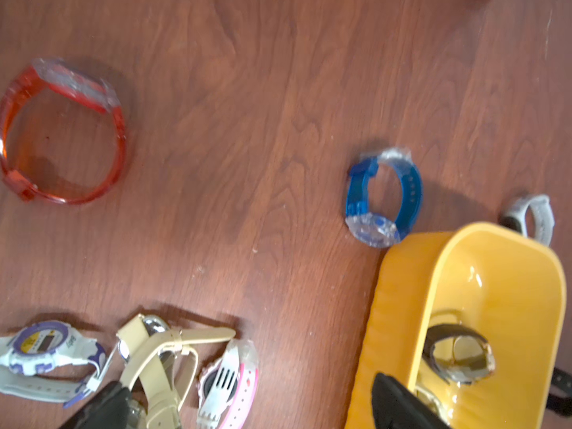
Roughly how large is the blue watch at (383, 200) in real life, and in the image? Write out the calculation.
Real span ≈ 7.8 cm
Edge pixels: (379, 247), (389, 149)
Span in the image = √((389 − 379)² + (247 − 149)²) = 99 px
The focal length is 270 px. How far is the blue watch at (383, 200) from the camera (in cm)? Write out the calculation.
Distance from the camera = focal length × real span / span in the image = 270 × 7.8 / 99 = 21.3 cm
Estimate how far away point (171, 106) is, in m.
0.188
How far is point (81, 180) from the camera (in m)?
0.174
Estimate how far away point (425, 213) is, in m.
0.264
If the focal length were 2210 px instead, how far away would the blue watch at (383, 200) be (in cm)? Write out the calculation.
Distance from the camera = focal length × real span / span in the image = 2210 × 7.8 / 99 = 174.1 cm
